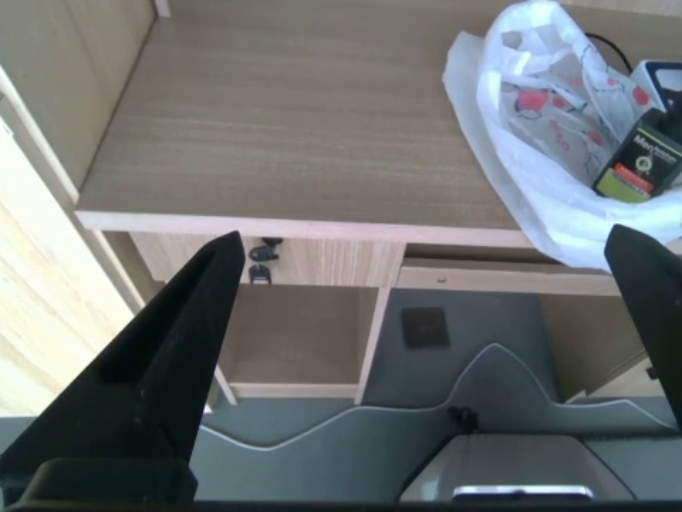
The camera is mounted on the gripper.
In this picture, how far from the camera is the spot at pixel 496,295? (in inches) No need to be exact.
48
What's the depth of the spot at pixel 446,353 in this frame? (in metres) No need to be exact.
1.12
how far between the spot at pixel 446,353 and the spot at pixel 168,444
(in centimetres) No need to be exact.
109
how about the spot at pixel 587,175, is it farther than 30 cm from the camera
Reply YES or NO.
YES
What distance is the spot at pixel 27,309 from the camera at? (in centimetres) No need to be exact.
61
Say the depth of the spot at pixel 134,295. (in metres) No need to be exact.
0.60
